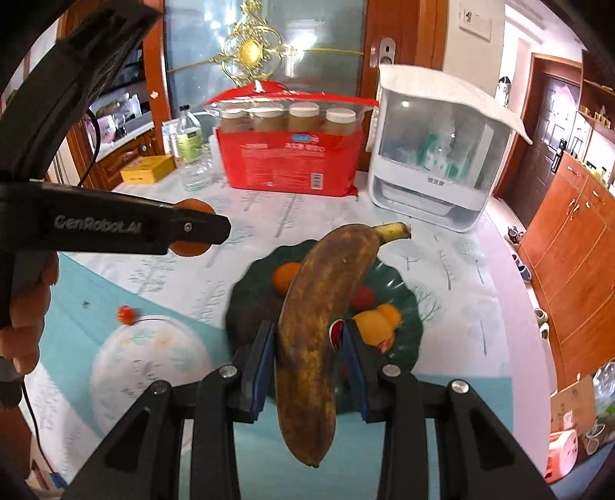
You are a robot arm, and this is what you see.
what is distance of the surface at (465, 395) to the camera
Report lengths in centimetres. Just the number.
5.6
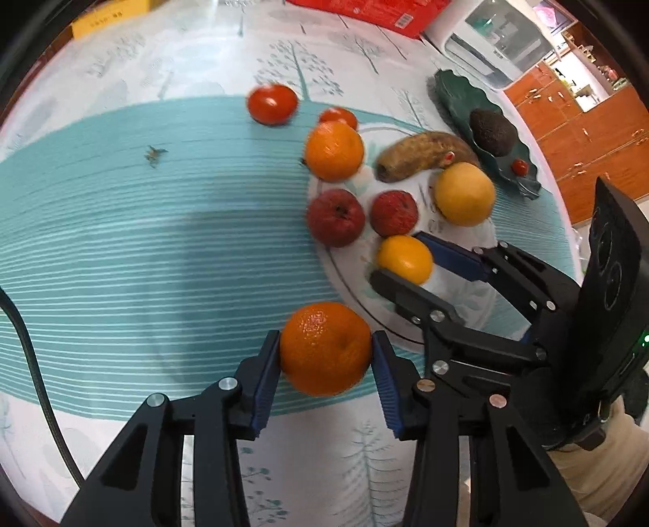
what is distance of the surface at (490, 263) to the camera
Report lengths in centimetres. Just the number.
13.6
